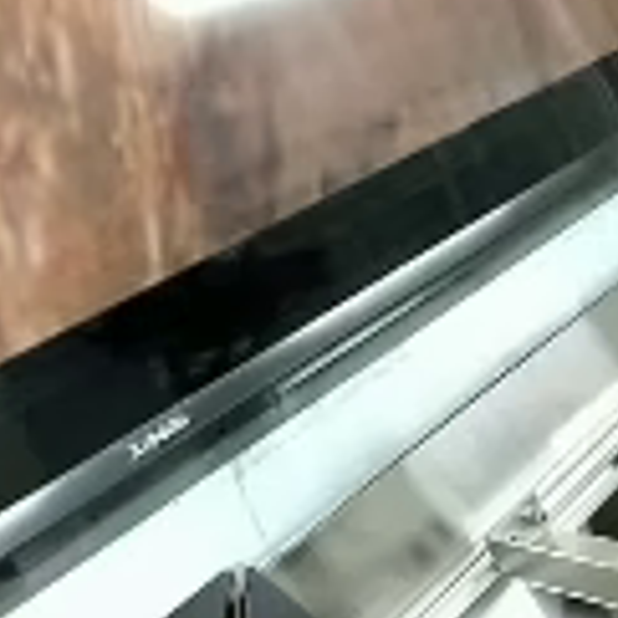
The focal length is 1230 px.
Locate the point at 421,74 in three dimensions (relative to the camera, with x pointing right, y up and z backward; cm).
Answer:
(5.2, 10.9, -58.9)

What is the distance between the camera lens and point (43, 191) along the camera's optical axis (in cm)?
42.4

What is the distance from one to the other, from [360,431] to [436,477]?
4.8cm

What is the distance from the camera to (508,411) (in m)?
0.570

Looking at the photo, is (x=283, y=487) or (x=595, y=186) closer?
(x=283, y=487)

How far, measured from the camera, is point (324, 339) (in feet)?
1.665

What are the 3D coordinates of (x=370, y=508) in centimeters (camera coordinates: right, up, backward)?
(2.5, -8.1, -49.5)

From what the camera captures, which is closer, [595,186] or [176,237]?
[176,237]

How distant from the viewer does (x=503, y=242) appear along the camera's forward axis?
61.1 cm

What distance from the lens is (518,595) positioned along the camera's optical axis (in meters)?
0.521

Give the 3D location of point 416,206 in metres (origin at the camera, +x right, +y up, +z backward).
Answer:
(0.048, 0.046, -0.569)

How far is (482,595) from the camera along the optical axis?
51.2 cm

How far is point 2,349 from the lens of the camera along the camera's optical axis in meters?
0.400

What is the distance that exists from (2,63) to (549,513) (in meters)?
0.296

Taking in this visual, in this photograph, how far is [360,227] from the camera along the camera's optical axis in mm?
538

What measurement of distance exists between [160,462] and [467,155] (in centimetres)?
24.8

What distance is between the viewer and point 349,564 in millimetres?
486

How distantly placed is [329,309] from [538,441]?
0.431 ft

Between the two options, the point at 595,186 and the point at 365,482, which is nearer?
the point at 365,482

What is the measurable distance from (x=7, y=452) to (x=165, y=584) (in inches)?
2.91

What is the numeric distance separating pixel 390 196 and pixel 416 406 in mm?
97
